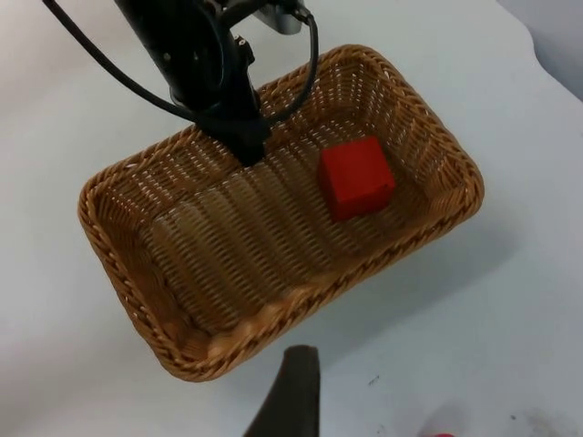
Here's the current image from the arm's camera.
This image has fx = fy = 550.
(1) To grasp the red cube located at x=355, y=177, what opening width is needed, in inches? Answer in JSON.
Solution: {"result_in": 2.5}
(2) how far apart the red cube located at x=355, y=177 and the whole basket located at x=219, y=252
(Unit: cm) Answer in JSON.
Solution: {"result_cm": 13.7}
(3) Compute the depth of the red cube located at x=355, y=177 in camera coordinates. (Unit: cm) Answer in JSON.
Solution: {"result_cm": 46.2}
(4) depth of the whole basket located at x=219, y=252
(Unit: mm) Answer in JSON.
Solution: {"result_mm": 494}
